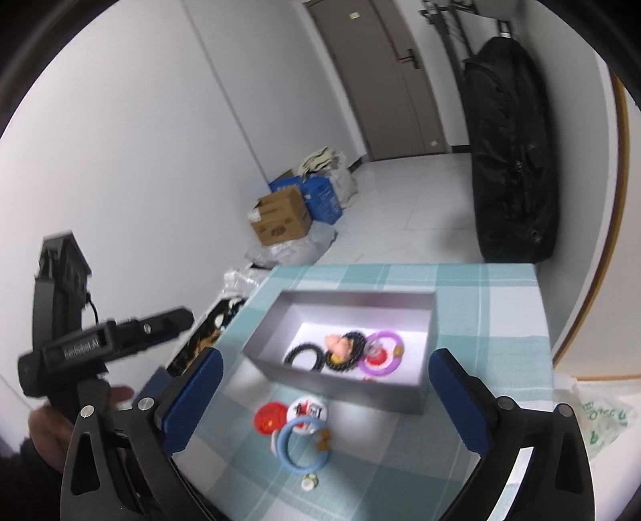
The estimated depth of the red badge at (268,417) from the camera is 226 mm.
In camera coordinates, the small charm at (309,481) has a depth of 159 mm.
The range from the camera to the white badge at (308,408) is 223 mm.
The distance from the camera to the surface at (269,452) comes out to 197 mm.
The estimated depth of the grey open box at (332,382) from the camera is 191 mm.
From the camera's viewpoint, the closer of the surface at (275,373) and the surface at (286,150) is the surface at (275,373).
